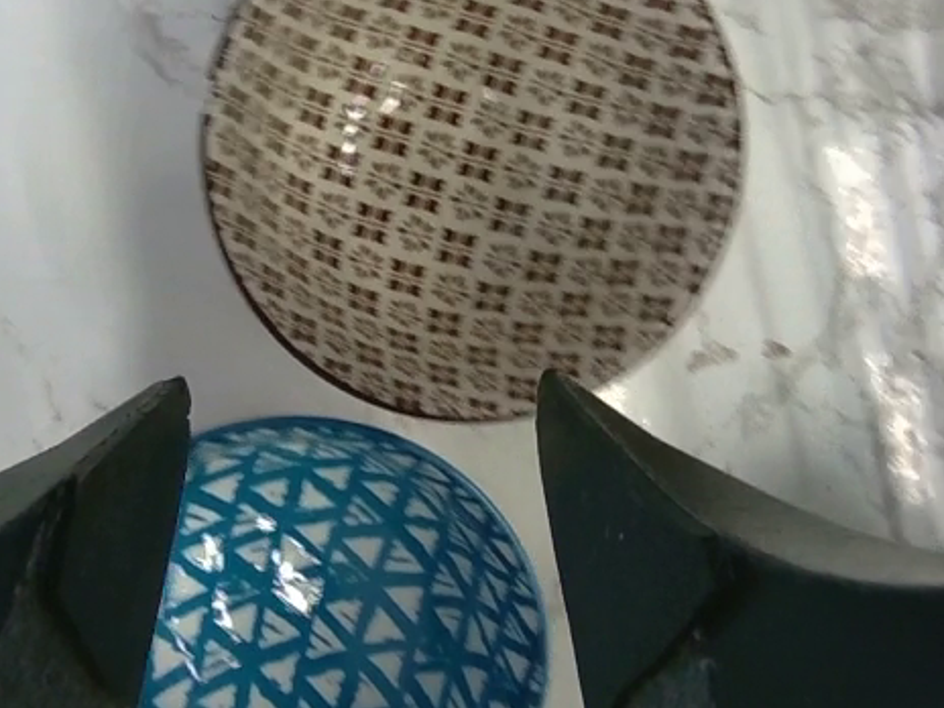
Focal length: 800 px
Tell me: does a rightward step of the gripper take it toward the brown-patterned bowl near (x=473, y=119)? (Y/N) Y
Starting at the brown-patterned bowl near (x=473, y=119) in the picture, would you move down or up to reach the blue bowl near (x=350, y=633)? Down
